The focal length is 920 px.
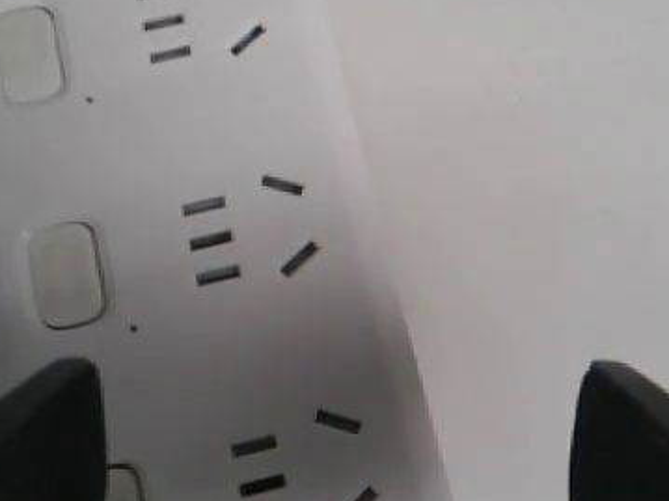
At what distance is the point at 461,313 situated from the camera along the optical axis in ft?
0.607

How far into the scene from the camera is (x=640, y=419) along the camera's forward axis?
10.1 cm

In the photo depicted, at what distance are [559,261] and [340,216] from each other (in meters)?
0.051

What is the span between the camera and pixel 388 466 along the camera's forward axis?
154 mm

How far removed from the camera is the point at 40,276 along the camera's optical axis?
161mm

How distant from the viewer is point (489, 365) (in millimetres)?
183

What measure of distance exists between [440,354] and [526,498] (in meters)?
0.031

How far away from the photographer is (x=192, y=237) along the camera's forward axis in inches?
6.35

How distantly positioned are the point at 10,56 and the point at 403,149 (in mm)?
79

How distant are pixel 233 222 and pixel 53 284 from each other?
3.3 centimetres

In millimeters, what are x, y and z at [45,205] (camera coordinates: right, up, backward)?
(-51, 8, -163)

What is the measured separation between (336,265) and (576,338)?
55 mm

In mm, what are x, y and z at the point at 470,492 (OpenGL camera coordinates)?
(26, -47, -179)

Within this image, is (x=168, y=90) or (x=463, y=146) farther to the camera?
(x=463, y=146)

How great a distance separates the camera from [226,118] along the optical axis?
6.50 inches

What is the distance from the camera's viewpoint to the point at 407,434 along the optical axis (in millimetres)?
156

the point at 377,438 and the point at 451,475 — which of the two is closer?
the point at 377,438

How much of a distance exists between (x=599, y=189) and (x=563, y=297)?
24 mm

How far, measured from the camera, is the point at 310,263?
6.33 inches

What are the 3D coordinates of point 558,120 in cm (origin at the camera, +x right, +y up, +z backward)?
(4.7, 2.7, -19.2)

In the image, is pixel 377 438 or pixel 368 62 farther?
pixel 368 62
